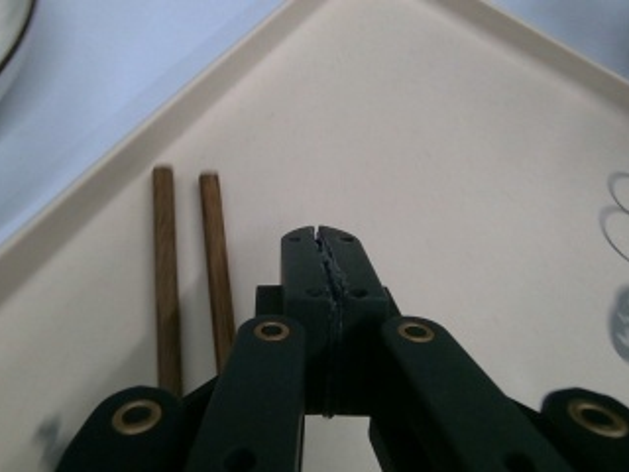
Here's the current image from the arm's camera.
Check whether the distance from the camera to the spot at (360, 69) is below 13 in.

yep

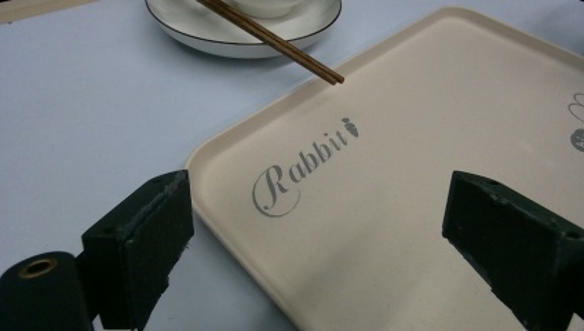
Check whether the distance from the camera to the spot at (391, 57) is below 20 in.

yep

